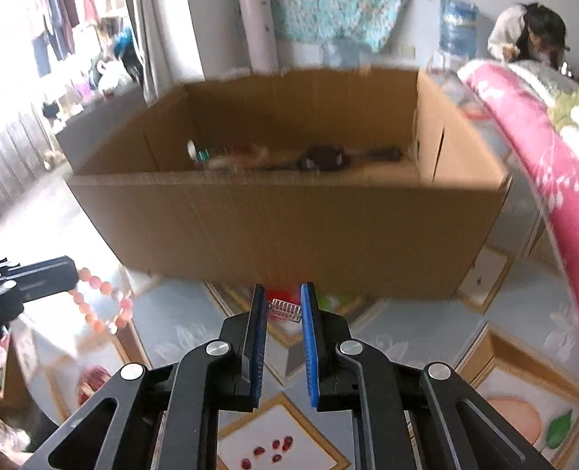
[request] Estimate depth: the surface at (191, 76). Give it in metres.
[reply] Around 1.536 m.
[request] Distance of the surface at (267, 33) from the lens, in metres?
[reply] Around 1.534 m.
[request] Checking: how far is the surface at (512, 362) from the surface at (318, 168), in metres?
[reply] Around 0.262 m.
